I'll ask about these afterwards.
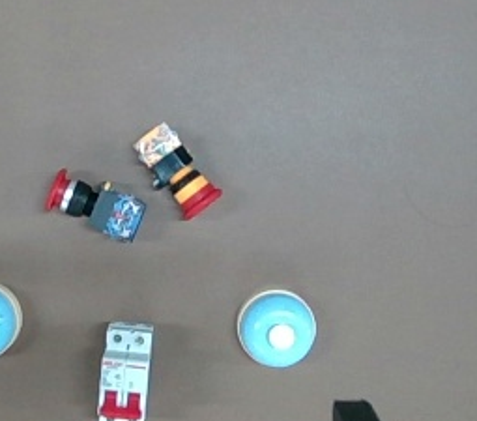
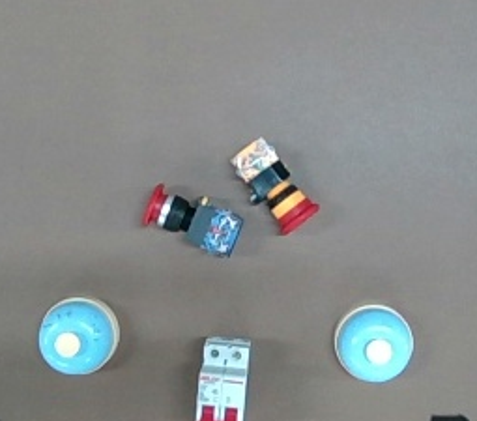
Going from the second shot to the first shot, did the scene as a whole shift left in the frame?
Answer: yes
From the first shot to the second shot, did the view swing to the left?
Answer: yes
